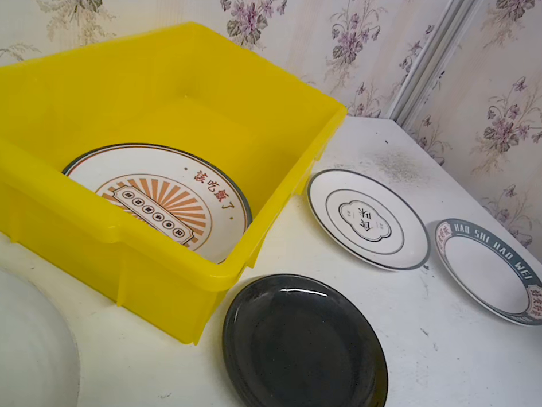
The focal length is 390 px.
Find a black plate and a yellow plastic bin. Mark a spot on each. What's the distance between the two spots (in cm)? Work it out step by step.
Black plate: at (304, 360), depth ≈ 33.7 cm
Yellow plastic bin: at (171, 87), depth ≈ 54.8 cm
Gap in the image plane ≈ 34.8 cm
Depth gap = 54.8 - 33.7 = 21.1 cm
Total distance = sqrt(gap in the image plane^2 + depth gap^2) = sqrt(34.8^2 + 21.1^2) = 40.7 cm
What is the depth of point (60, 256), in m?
0.289
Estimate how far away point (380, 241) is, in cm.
51.0
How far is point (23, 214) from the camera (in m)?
0.271
